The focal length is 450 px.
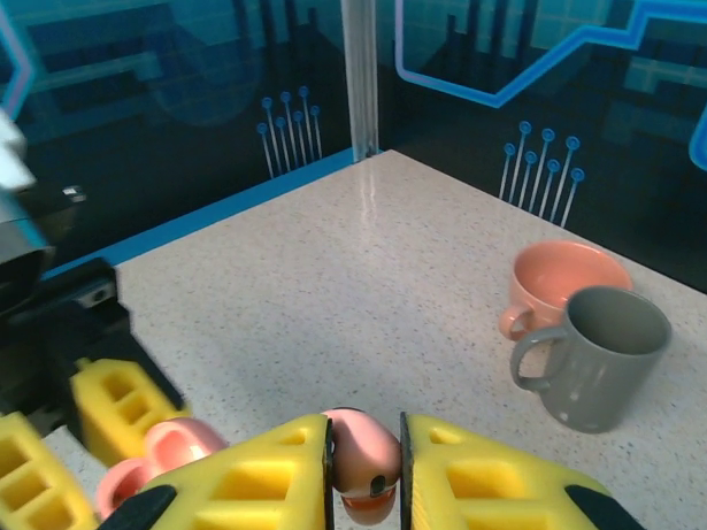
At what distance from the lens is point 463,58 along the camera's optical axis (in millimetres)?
674

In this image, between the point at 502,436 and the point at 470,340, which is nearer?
the point at 502,436

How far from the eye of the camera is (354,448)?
0.273 feet

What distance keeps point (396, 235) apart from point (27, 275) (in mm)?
561

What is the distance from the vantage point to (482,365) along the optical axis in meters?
0.47

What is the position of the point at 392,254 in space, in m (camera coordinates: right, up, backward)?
(0.055, 0.014, -0.629)

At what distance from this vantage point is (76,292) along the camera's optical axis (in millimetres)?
181

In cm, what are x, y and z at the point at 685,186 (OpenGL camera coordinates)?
(38.3, 9.0, -50.8)

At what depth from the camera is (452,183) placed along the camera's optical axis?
773mm

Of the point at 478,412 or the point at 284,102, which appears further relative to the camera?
the point at 284,102

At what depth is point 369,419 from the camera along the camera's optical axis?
9.0cm

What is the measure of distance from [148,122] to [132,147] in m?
0.04

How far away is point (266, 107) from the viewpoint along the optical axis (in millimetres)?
773

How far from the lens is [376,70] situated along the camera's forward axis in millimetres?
836

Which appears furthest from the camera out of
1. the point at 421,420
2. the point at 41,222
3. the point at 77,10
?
the point at 77,10

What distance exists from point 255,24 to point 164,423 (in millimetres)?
701

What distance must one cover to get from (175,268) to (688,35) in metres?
0.66

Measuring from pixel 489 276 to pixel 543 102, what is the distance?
9.77 inches

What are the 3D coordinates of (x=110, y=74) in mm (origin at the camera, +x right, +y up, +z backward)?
(-326, 257, -608)

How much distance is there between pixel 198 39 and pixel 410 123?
37.6cm

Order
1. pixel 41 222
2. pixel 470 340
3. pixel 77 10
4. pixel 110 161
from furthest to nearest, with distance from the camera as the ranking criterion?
pixel 110 161 → pixel 77 10 → pixel 470 340 → pixel 41 222

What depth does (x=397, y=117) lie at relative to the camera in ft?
2.78

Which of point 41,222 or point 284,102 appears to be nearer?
point 41,222
